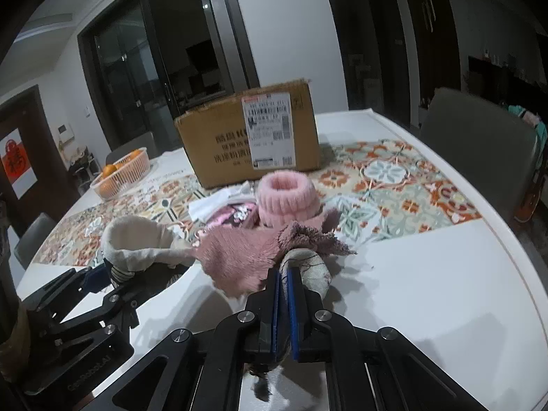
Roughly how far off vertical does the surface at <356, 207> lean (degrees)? 89
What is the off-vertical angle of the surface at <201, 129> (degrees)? 1
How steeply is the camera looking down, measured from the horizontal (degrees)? 36
